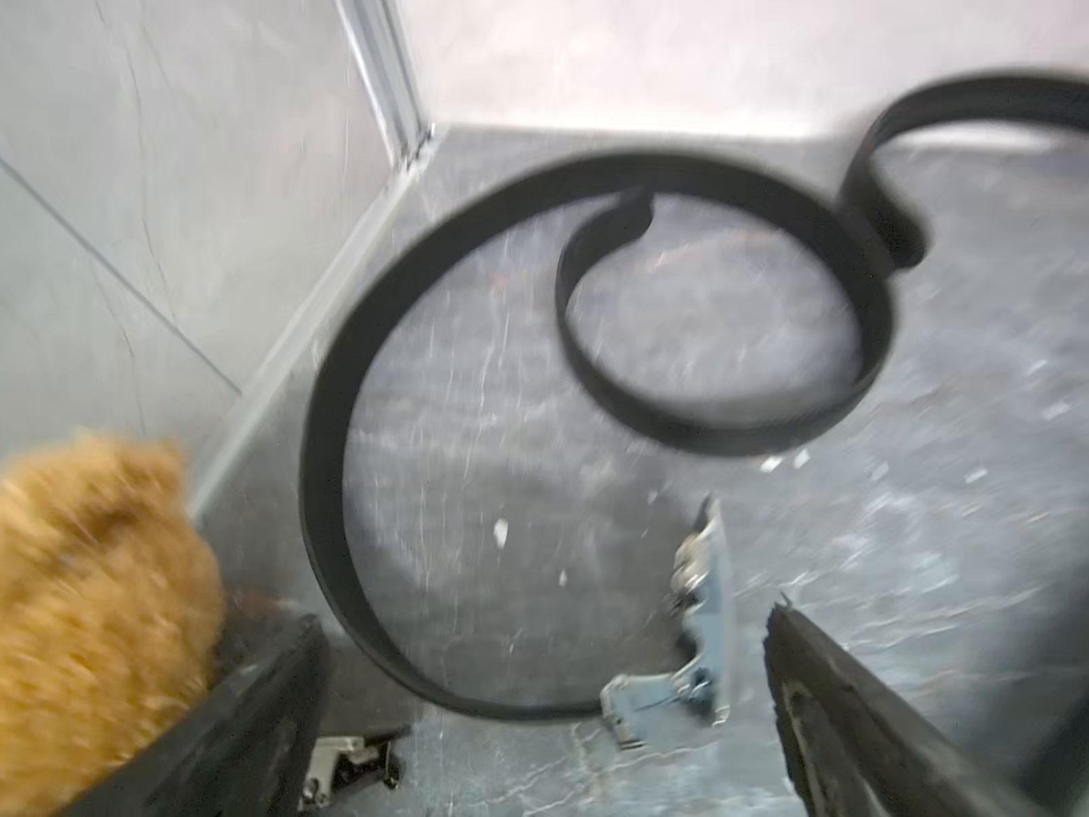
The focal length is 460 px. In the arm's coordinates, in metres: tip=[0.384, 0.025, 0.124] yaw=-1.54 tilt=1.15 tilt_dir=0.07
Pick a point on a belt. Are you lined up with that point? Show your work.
Belt: at (864, 236)
Spot straight below the gripper: (569, 711)
Error right in the picture ≈ 0.172 m
Error up in the picture ≈ 0.201 m
Picture right, in the arm's axes = (cos(yaw), sin(yaw)) = (cos(-1.54), sin(-1.54)) = (0.031, -1.000)
Picture up, in the arm's axes = (-sin(yaw), cos(yaw)) = (1.000, 0.031)
Move = error right * picture right + error up * picture up = 0.172 * (0.031, -1.000) + 0.201 * (1.000, 0.031) = (0.206, -0.166) m
Target = tip + move = (0.384, 0.025) + (0.206, -0.166) = (0.590, -0.141) m
Distance to move = sqrt(0.206^2 + (-0.166)^2) = 0.265 m
Lined up (within 0.02 m)? 0.265 >= 0.02, so no
